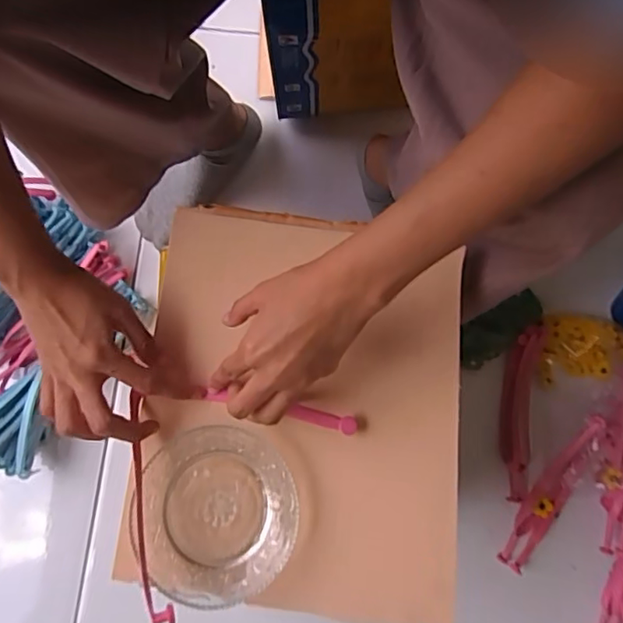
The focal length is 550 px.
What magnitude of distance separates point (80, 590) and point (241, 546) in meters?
0.339

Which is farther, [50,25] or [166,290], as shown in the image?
[166,290]

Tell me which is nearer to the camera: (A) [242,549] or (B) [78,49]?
(B) [78,49]

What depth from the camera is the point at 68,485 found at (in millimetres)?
654

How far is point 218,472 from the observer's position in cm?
41.8

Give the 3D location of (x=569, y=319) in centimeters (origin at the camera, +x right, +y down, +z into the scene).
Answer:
(30.5, 0.8, 64.9)

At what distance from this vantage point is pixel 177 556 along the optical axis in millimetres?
406

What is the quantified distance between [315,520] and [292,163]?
45.3 cm

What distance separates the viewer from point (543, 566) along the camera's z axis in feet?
2.112

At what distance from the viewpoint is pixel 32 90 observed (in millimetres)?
351

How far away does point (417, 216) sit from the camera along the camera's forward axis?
0.988 feet

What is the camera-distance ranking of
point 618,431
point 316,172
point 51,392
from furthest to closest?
point 316,172
point 618,431
point 51,392

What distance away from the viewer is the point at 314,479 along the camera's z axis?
1.381 feet

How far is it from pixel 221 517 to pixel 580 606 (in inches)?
17.86

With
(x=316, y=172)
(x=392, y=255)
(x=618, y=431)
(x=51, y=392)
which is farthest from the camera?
(x=316, y=172)

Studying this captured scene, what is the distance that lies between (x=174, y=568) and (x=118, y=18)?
37.6 cm

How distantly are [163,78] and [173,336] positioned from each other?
0.193 m

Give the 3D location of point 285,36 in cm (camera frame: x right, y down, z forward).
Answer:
(-2.6, -26.8, 50.5)

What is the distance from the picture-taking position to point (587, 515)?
0.636 m

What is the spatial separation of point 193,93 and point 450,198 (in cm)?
29.8

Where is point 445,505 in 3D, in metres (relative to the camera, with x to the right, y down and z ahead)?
(0.095, 0.136, 0.408)

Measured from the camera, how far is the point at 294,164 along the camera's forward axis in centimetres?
70.6
